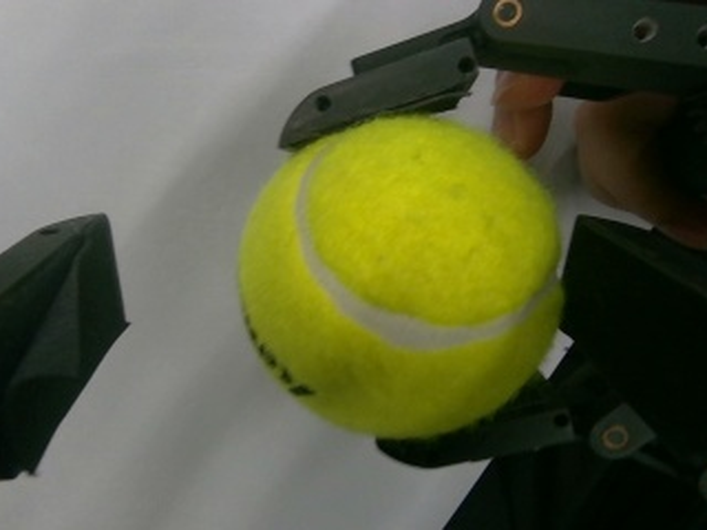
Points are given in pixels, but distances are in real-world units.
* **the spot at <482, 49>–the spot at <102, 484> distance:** 7.3 inches.
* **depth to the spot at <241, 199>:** 6.9 inches.
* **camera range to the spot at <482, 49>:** 4.1 inches.
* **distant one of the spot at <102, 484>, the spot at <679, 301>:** The spot at <102, 484>.
